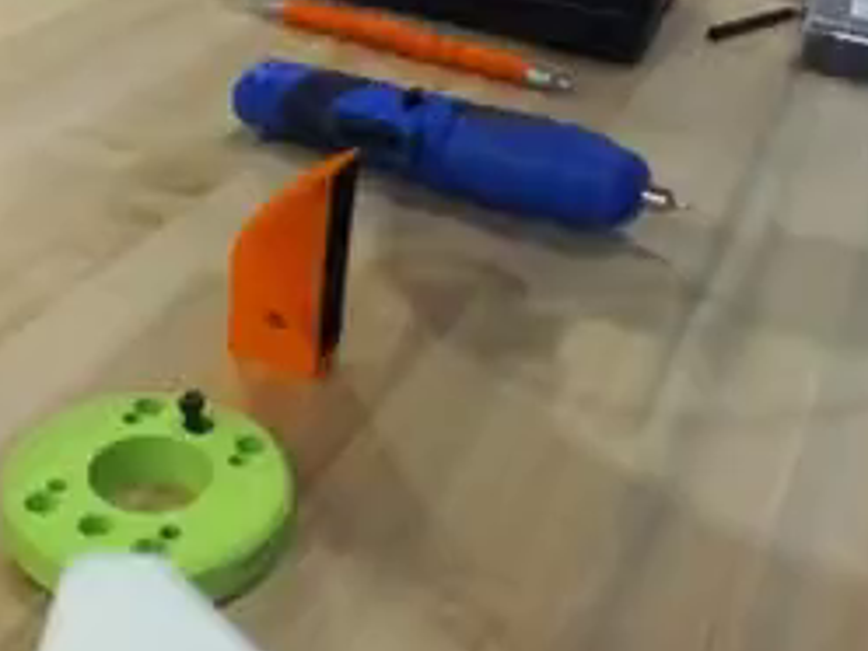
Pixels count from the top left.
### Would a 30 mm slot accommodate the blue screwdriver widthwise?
no

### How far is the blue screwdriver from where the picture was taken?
That's 582 mm.

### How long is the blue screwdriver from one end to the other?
around 221 mm

